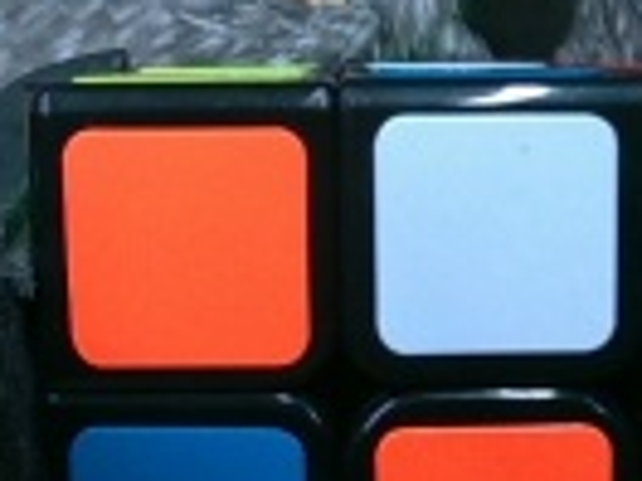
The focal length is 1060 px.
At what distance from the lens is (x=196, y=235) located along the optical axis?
2.88 inches

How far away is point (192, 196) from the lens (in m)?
0.073

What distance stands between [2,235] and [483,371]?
0.036 meters

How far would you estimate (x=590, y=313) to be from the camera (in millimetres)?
72

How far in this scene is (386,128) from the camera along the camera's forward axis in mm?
71

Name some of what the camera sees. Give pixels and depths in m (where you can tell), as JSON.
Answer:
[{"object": "cloth", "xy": [143, 12]}, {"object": "cube", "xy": [498, 429], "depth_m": 0.072}]

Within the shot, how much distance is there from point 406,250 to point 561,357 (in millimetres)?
13

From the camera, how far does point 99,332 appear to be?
0.074 m

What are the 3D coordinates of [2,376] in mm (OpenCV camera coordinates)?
(-23, 10, 78)

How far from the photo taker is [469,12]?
11.6 cm

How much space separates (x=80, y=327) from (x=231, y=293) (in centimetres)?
1.1

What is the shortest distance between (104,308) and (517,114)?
31 mm

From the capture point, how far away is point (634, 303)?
0.234ft

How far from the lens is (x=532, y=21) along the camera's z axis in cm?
11.9

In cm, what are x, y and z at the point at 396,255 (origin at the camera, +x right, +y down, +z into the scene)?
(0.5, 0.1, 7.2)
